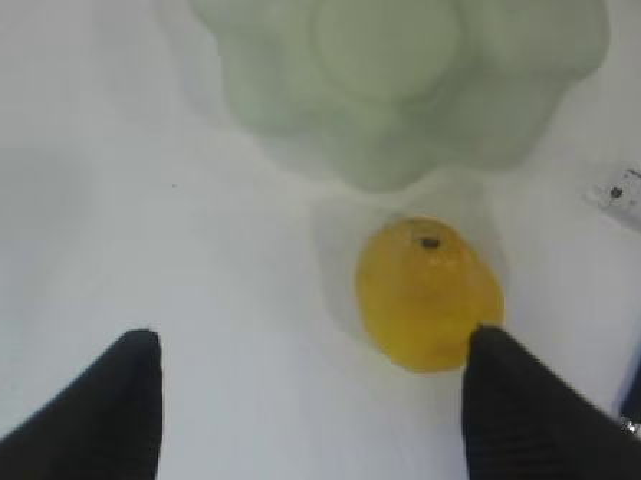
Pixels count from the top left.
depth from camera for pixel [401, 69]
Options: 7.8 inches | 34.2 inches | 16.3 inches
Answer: 16.3 inches
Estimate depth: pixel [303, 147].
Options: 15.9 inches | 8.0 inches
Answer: 15.9 inches
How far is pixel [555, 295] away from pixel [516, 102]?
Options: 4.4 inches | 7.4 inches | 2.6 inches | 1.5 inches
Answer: 4.4 inches
